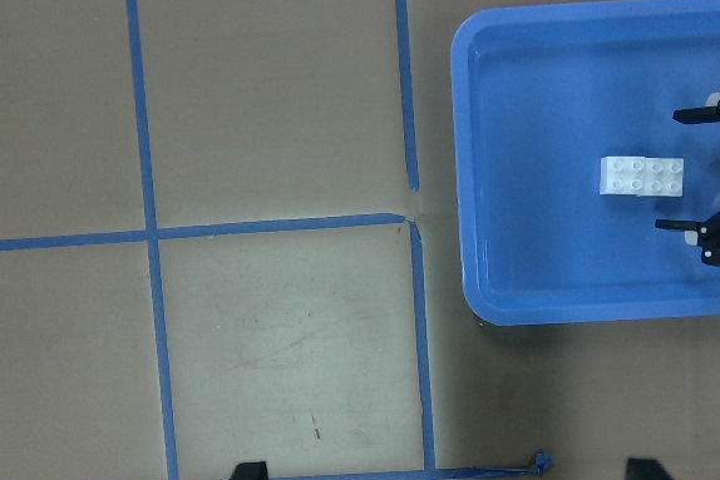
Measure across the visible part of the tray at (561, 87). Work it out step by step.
Real span ≈ 26.2 cm
Opposite edges: (615, 1), (635, 317)
Span in the image = √((635 - 615)² + (317 - 1)²) = 317 px
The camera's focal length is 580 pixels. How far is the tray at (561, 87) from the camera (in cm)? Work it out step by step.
Depth = focal length · real span / span in the image = 580 · 26.2 / 317 = 47.9 cm
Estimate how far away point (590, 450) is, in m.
0.535
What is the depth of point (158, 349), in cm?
54.0
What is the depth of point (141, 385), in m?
0.543
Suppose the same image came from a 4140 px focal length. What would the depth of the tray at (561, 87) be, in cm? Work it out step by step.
Depth = focal length · real span / span in the image = 4140 · 26.2 / 317 = 342.2 cm
